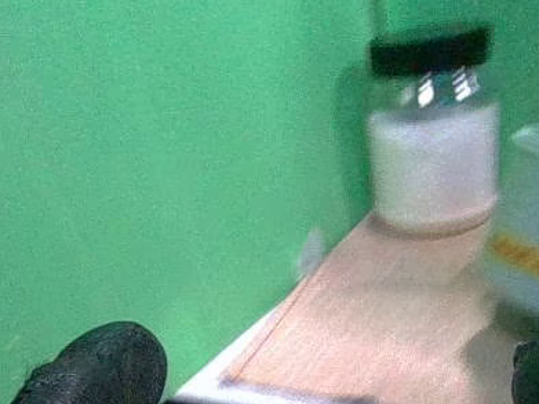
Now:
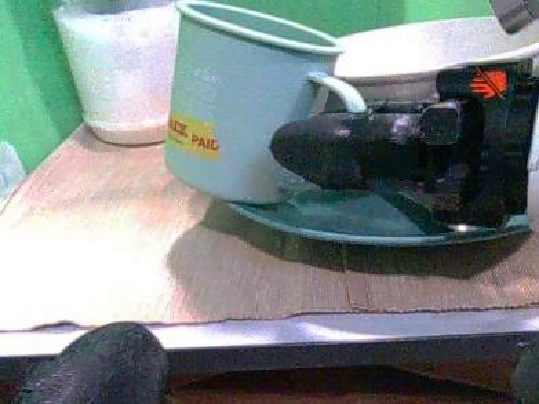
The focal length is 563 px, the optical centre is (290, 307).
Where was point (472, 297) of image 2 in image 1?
out of view
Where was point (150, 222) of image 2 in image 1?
[440, 314]
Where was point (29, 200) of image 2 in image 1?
[326, 279]
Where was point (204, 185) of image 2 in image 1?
[514, 294]
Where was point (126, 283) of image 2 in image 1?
[417, 371]
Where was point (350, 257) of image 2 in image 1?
out of view
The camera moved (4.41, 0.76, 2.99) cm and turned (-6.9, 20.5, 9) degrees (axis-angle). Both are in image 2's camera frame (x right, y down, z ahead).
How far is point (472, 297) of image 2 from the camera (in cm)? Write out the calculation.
Match in image 1: out of view, so can't triangulate
Depth ≈ 26.0 cm
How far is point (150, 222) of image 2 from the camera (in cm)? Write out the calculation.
Match in image 1: (440, 314)
Lens distortion: small
Corrected for the turn = (440, 314) rotated by (6.9, -20.5, -9) degrees = (230, 239)
Disparity in x = 230 − 150 = 80 px
Pixels from centre = 230 − 290 = -60 px
Depth = (focal length × move right − pixels from centre × move ahead) ÷ disparity = (563 × 4.41 − (-60) × 2.99) ÷ 80 = (2482.83 − (-179.4)) ÷ 80 = 2662.23 ÷ 80 = 33.3 cm
